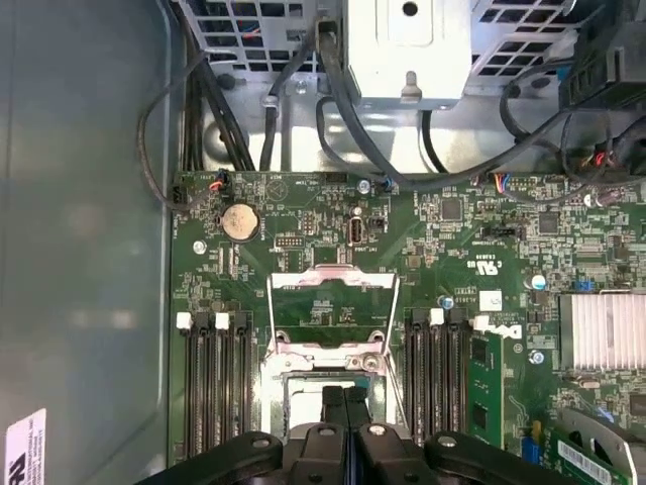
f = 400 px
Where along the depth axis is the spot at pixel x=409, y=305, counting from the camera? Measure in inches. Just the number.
9.1
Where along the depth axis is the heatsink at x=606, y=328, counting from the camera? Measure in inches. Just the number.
8.8
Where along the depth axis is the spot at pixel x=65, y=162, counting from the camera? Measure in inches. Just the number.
5.1
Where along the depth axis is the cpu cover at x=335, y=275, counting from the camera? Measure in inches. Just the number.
9.0
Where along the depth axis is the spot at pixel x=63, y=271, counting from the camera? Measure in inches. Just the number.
5.1
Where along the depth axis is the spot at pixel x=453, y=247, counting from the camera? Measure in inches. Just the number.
9.2
